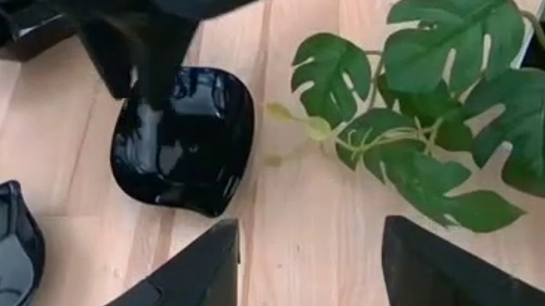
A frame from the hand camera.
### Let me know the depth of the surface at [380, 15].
Close to 31.5 cm.

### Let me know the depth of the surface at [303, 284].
Close to 25.0 cm.

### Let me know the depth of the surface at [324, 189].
Close to 27.0 cm.

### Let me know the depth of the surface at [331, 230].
Close to 26.0 cm.

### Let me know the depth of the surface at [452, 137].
Close to 20.9 cm.

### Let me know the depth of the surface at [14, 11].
Close to 35.8 cm.

